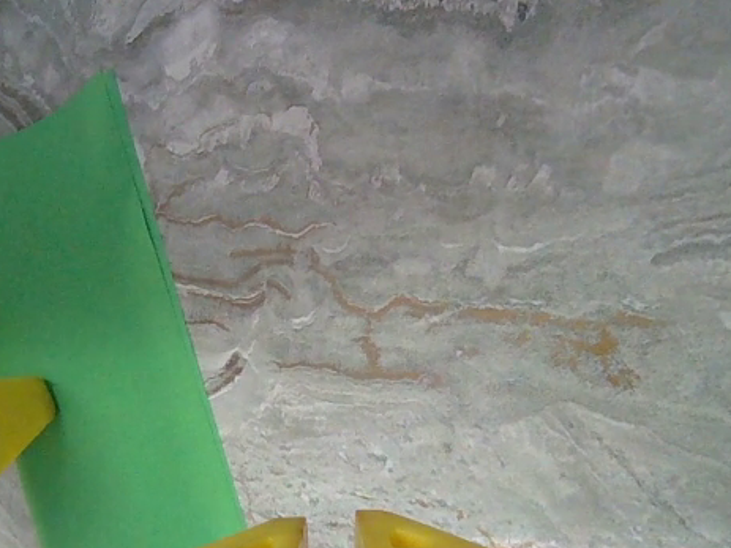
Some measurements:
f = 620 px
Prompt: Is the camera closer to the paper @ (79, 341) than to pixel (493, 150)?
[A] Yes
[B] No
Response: [B] No

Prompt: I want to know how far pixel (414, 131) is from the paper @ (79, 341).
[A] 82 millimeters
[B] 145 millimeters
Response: [B] 145 millimeters

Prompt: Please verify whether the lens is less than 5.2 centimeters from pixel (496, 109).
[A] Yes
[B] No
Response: [B] No

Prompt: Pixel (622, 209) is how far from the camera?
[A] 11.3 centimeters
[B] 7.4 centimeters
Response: [A] 11.3 centimeters

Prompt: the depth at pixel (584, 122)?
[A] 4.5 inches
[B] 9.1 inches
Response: [A] 4.5 inches

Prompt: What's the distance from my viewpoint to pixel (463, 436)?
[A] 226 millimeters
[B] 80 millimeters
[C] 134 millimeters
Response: [C] 134 millimeters

